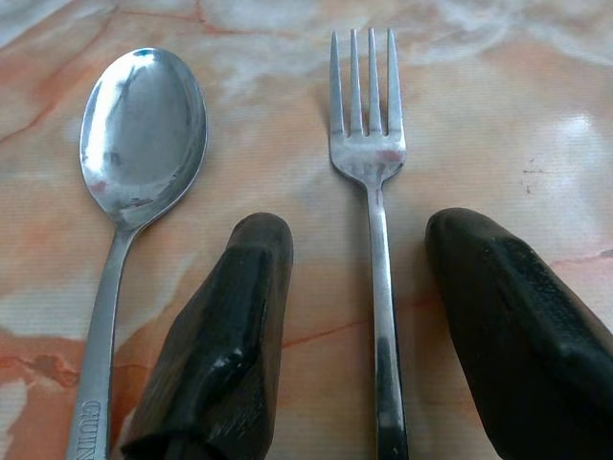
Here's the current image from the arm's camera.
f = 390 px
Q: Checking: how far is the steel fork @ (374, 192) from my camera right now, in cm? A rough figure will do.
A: About 11 cm
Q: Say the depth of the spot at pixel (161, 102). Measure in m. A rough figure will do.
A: About 0.11 m
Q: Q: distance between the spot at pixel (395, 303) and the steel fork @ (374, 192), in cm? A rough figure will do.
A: About 3 cm
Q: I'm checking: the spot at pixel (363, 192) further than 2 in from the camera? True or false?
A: True
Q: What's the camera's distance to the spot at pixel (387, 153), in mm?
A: About 117 mm
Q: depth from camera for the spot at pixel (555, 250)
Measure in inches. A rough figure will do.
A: About 4 in
